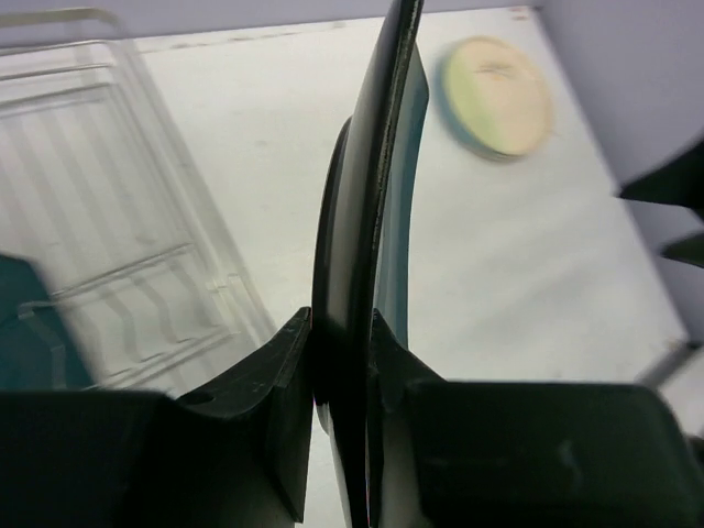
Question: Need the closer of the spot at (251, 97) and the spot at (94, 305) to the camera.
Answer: the spot at (94, 305)

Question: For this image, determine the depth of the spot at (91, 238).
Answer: approx. 431 mm

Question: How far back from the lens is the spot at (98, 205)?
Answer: approx. 440 mm

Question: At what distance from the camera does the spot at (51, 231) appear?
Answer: approx. 418 mm

